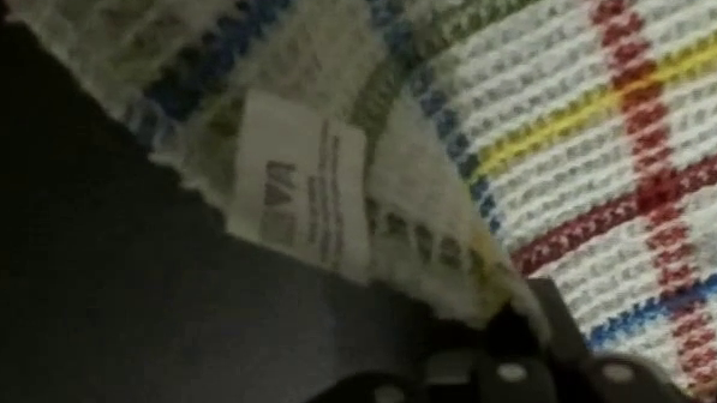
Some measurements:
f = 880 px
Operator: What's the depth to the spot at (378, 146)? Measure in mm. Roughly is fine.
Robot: 163 mm
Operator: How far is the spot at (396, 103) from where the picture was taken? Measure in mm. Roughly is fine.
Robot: 165 mm
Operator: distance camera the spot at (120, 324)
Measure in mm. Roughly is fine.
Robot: 200 mm
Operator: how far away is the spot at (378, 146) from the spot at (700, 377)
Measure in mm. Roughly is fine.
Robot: 94 mm
